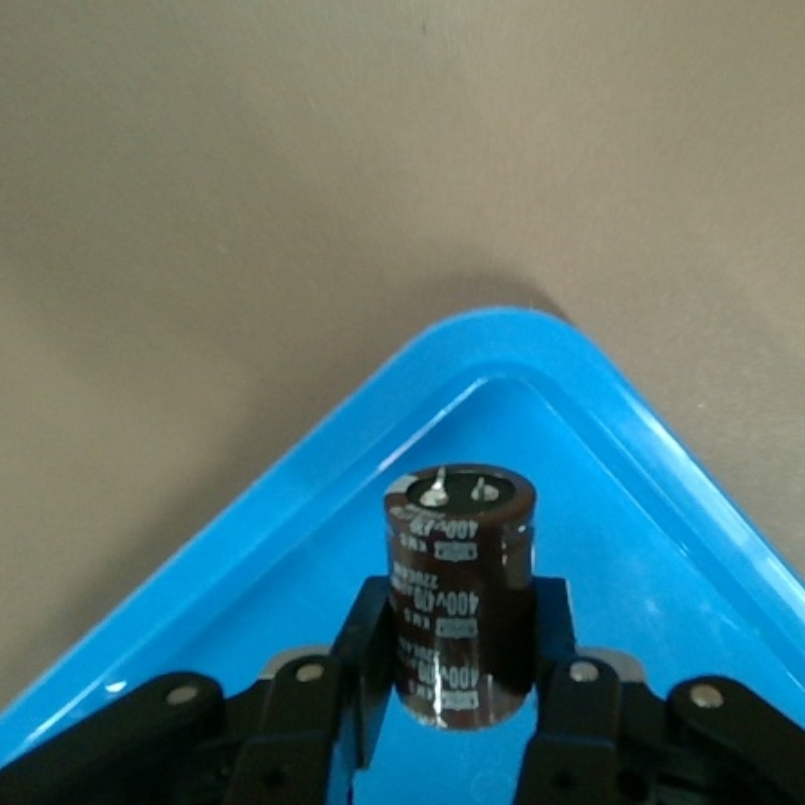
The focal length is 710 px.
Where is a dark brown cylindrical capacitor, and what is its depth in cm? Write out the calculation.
Position in the image: (459, 597)
Edge pixels: (460, 465), (460, 729)
Apparent span = 729 - 465 = 264 px
Actual span ≈ 5.1 cm
Depth = focal length · actual span / apparent span = 710 · 5.1 / 264 = 13.7 cm
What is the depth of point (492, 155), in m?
0.209
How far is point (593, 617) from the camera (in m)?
0.235
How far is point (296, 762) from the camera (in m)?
0.088
